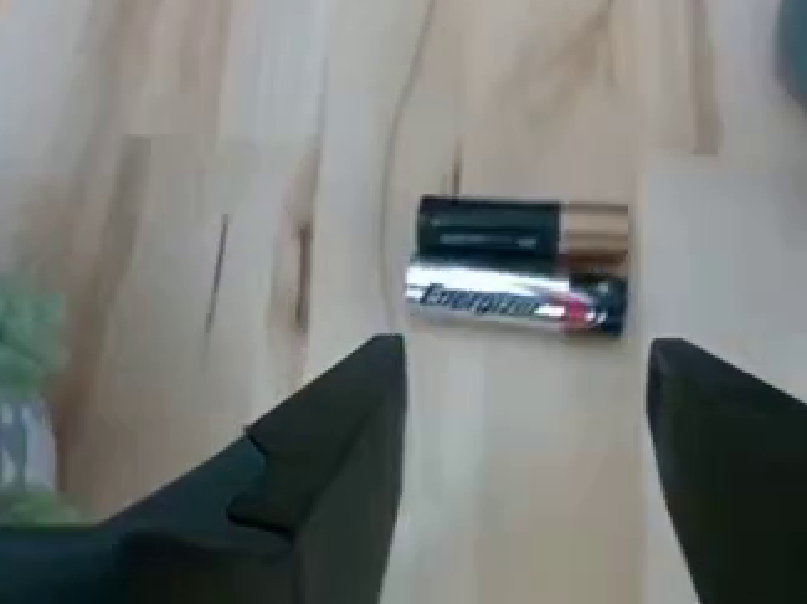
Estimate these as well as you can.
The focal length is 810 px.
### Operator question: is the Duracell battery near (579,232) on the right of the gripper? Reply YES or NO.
YES

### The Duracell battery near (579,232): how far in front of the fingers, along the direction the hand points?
7.3cm

